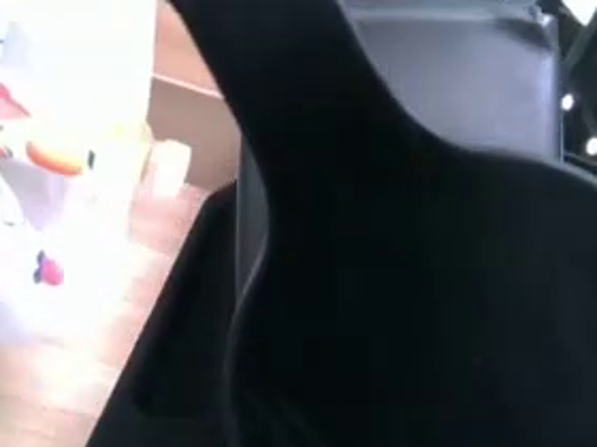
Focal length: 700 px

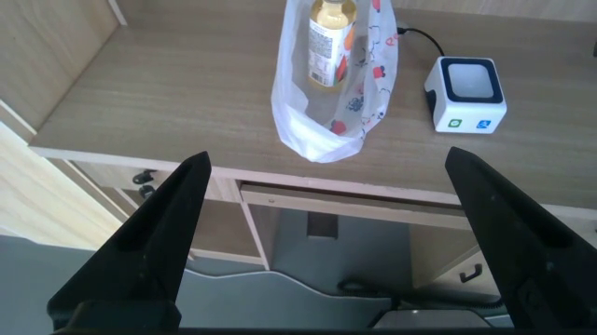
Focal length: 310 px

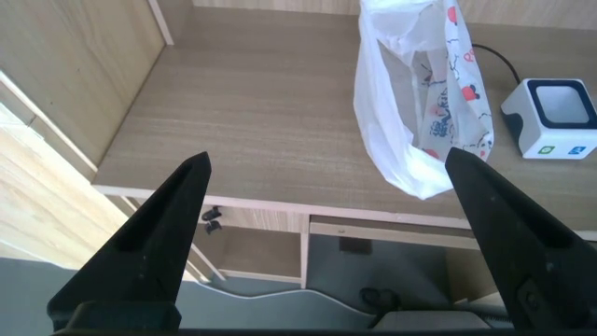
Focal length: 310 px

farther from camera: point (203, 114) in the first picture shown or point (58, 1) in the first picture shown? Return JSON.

{"answer": "point (203, 114) in the first picture shown"}

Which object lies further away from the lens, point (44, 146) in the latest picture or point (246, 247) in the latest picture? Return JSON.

{"answer": "point (246, 247) in the latest picture"}

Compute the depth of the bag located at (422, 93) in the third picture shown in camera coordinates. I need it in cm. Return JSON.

{"answer_cm": 54.1}

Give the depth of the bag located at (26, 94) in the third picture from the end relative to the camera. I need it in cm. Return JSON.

{"answer_cm": 49.0}

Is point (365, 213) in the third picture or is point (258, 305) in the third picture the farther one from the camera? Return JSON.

{"answer": "point (258, 305) in the third picture"}

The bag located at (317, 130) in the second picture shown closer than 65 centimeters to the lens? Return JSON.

{"answer": true}

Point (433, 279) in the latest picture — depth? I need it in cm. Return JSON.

{"answer_cm": 108.0}

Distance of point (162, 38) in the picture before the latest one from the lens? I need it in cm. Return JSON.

{"answer_cm": 63.2}

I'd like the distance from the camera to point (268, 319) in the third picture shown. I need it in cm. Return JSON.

{"answer_cm": 101.1}

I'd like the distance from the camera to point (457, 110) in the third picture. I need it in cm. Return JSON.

{"answer_cm": 46.1}

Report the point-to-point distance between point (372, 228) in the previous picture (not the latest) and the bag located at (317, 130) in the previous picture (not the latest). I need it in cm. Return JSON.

{"answer_cm": 86.8}

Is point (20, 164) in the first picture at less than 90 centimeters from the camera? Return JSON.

{"answer": true}

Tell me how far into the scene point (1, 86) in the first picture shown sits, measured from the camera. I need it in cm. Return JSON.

{"answer_cm": 48.8}

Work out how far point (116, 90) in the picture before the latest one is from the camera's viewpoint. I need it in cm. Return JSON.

{"answer_cm": 54.7}

